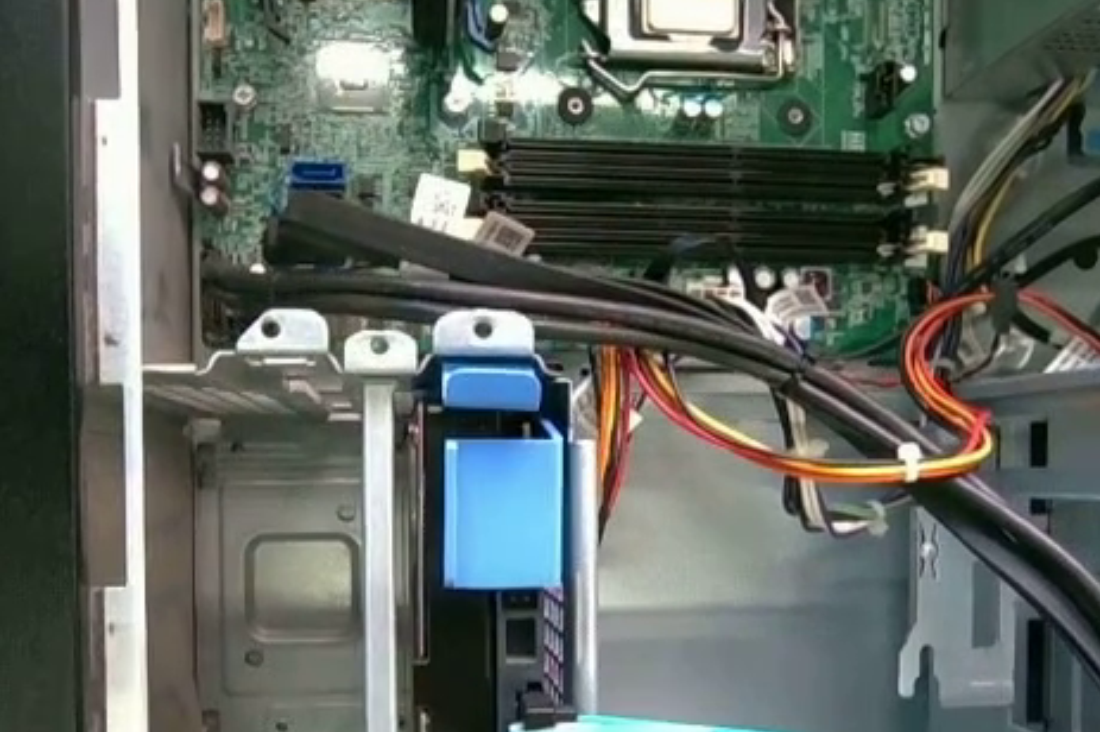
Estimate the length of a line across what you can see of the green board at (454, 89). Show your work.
Real size: about 24.3 cm
Edge pixels: (198, 89), (930, 89)
Size in pixels = 930 - 198 = 732 px
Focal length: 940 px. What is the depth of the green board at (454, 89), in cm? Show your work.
Distance = focal length * real size / size in pixels = 940 * 24.3 / 732 = 31.2 cm
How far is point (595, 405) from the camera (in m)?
0.27
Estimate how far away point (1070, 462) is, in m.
0.26
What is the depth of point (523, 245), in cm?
24.7
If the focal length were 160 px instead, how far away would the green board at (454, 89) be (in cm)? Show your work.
Distance = focal length * real size / size in pixels = 160 * 24.3 / 732 = 5.3 cm
